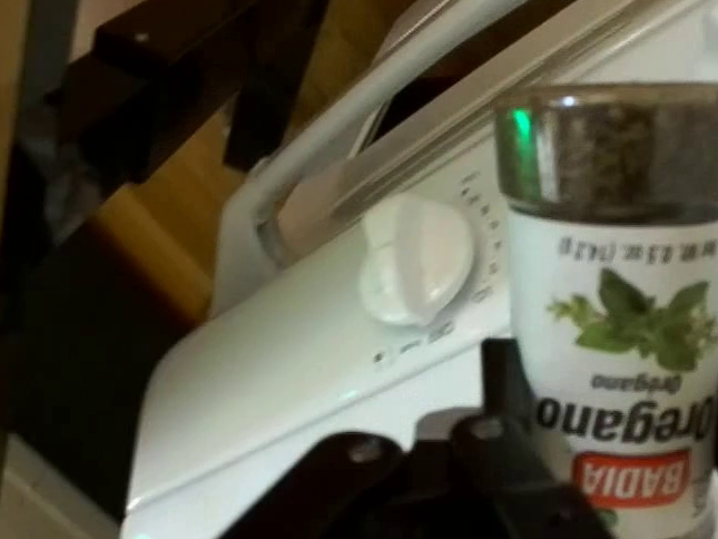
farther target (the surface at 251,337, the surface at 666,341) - The surface at 251,337
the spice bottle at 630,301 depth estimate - 5 in
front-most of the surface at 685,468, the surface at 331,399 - The surface at 685,468
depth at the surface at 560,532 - 4 in
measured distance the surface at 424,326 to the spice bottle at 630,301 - 7 in
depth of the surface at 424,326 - 12 in
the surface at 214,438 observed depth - 13 in
